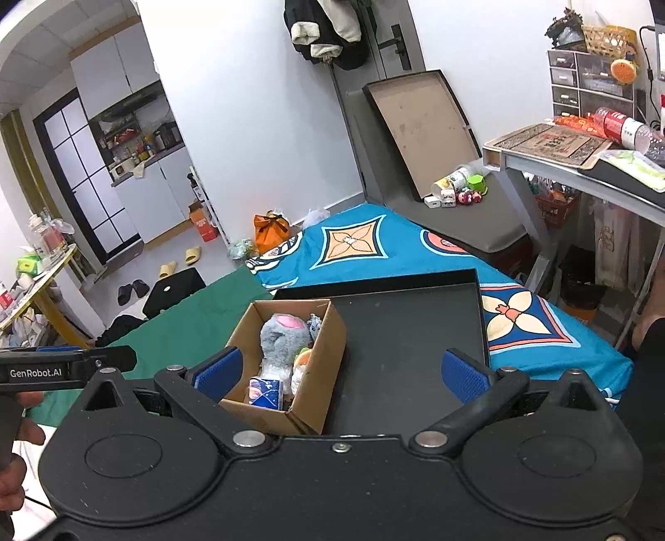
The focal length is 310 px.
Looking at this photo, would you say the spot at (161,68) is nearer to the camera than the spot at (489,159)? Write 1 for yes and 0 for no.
0
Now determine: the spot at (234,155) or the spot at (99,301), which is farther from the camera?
The spot at (99,301)
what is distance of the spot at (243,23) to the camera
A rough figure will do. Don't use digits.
One hundred seventeen centimetres
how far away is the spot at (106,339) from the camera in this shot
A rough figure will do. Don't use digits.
One hundred nineteen centimetres
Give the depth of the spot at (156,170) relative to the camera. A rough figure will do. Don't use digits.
Two hundred twenty-seven centimetres
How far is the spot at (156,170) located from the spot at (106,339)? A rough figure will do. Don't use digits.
One hundred seventy-one centimetres
